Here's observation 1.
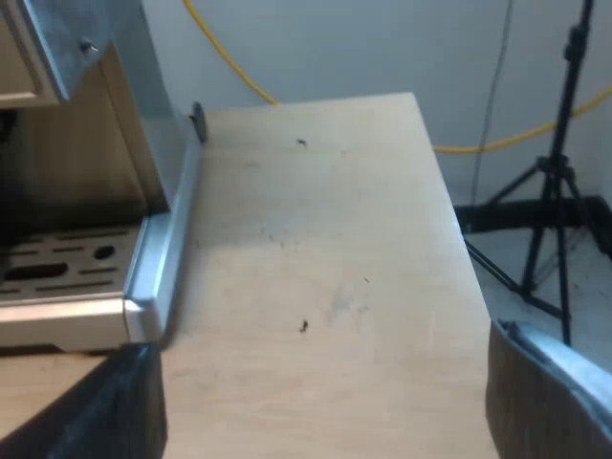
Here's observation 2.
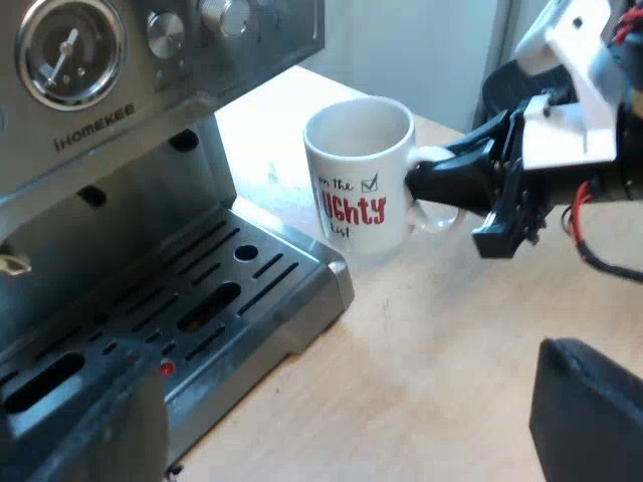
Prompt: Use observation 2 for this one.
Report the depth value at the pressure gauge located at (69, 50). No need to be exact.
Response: 23 cm

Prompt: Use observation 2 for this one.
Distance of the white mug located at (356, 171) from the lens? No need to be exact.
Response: 41 cm

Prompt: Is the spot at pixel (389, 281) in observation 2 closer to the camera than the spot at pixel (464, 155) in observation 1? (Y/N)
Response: Y

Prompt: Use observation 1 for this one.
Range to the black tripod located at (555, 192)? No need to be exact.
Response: 125 cm

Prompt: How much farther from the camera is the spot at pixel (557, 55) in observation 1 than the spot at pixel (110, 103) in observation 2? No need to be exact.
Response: 102 cm

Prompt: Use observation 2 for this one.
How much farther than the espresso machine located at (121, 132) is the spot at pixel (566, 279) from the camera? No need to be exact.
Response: 27 cm

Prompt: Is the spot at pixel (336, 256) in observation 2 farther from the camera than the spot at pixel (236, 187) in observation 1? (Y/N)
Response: N

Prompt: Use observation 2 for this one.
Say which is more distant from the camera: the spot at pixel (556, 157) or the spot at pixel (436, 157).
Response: the spot at pixel (436, 157)

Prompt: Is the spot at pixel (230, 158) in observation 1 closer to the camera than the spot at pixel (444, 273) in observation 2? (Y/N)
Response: N

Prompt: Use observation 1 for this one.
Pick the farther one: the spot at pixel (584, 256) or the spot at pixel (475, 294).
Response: the spot at pixel (584, 256)

